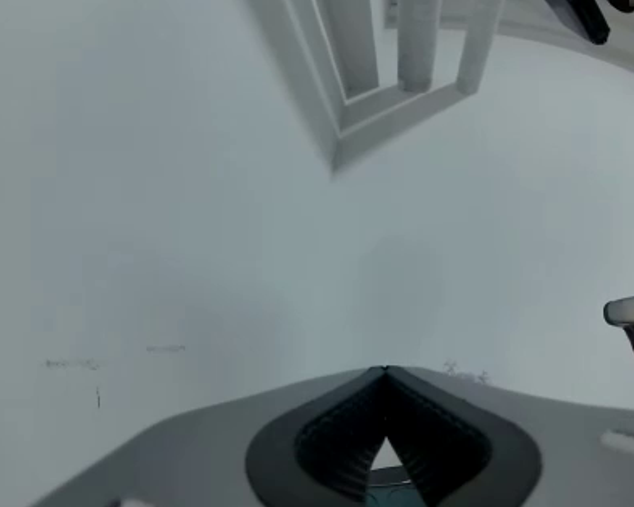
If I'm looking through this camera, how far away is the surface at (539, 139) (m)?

0.573 m

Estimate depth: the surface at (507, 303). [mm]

520 mm

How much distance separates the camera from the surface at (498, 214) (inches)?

22.9 in

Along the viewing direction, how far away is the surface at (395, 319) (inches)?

24.9 in

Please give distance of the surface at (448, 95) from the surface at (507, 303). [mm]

803 mm

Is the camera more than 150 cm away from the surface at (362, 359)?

no

